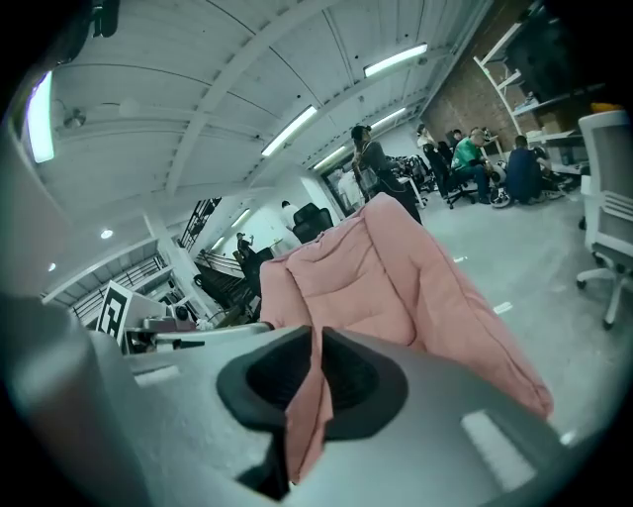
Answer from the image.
The range from the camera to the surface at (377,301) is 1.6ft.
Seen from the camera, the surface at (290,184) lies at a depth of 15.1ft.
The camera sees the surface at (203,302) at a depth of 5.9ft.
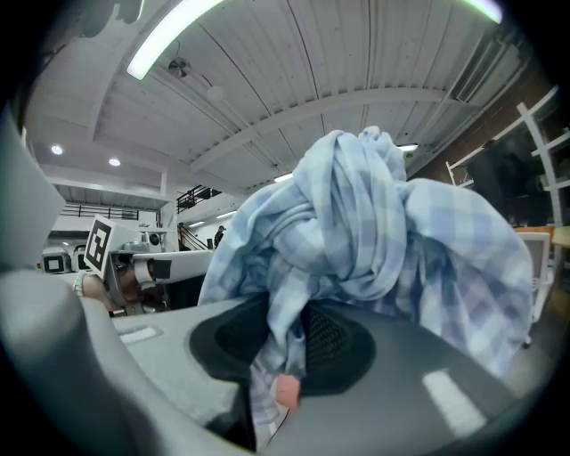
The range from the camera to the surface at (387,131) is 7.2ft.
Seen from the camera, the surface at (164,179) lies at a depth of 6.2ft.
The camera sees the surface at (210,197) at a depth of 16.4ft.
